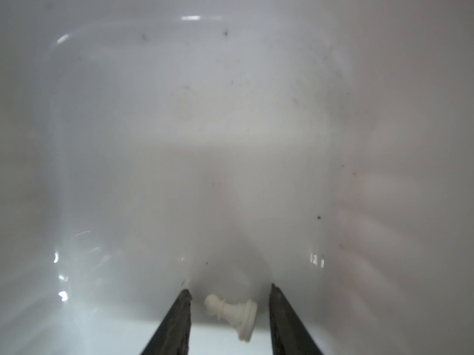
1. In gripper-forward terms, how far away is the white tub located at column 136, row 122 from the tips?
Looks like 2.8 cm.
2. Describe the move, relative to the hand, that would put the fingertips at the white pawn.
0.1 cm right, 0.9 cm down and 0.0 cm forward to reach the white pawn.
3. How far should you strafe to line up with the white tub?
Roughly 4.0 cm left for the white tub.
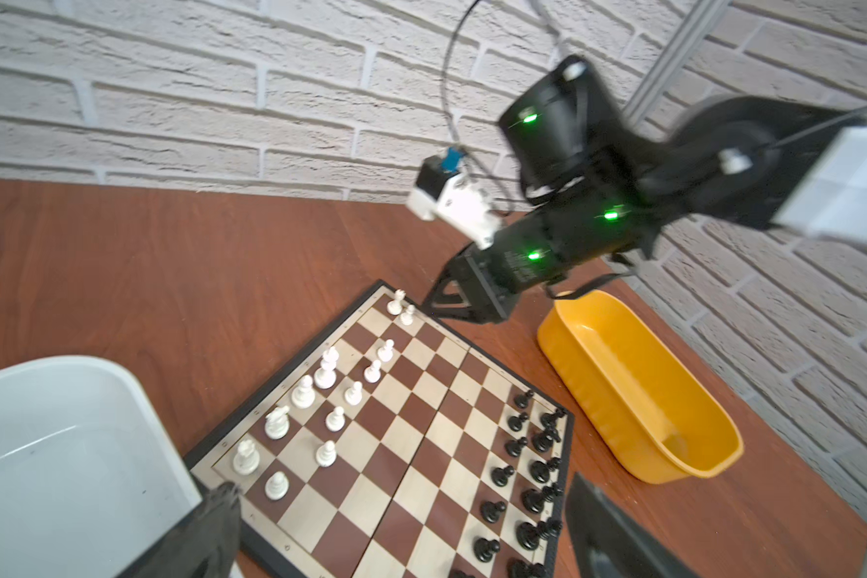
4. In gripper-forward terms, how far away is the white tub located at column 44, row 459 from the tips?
Looks like 10.3 cm.
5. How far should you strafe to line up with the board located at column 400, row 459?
Roughly 0.1 cm left for the board located at column 400, row 459.
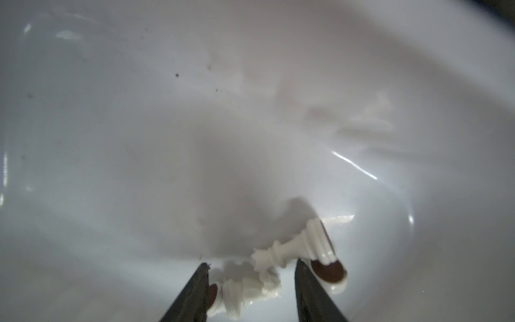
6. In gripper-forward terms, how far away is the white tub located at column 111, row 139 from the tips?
Looks like 3.0 cm.
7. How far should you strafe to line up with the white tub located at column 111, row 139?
Roughly 7.3 cm left for the white tub located at column 111, row 139.
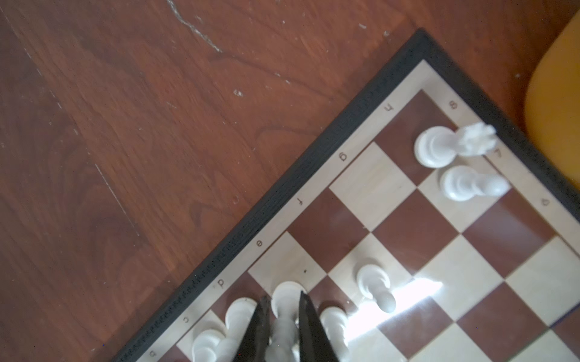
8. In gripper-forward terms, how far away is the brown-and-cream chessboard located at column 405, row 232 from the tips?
Looks like 2.5 cm.
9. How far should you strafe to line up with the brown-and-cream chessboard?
Roughly 6.5 cm right for the brown-and-cream chessboard.
